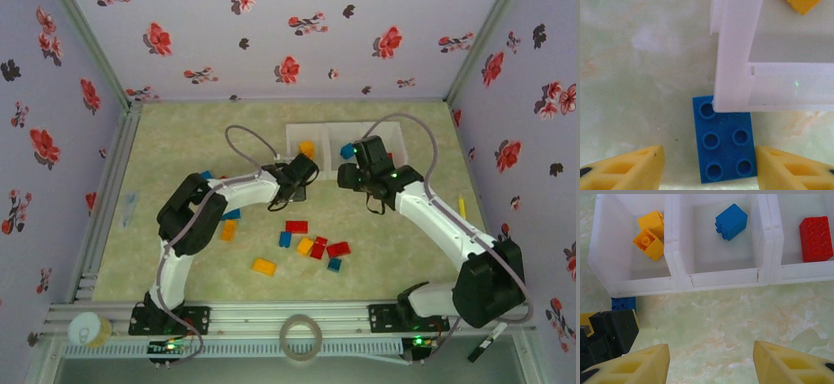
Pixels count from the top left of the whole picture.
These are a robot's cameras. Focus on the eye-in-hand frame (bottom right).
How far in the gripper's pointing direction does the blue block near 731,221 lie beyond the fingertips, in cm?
Ignoring sideways offset, the blue block near 731,221 is ahead of the fingertips along the gripper's pointing direction by 18.8 cm.
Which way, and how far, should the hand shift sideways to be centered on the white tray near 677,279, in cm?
Taken left-right from the claw, the white tray near 677,279 is located 4.4 cm to the left.
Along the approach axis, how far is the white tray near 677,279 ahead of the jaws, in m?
Ignoring sideways offset, the white tray near 677,279 is ahead of the fingertips along the gripper's pointing direction by 0.132 m.
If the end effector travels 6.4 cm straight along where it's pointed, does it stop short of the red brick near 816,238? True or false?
True
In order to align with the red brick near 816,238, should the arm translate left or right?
To line up with the red brick near 816,238, the gripper must shift right.
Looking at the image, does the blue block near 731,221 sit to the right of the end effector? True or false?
True
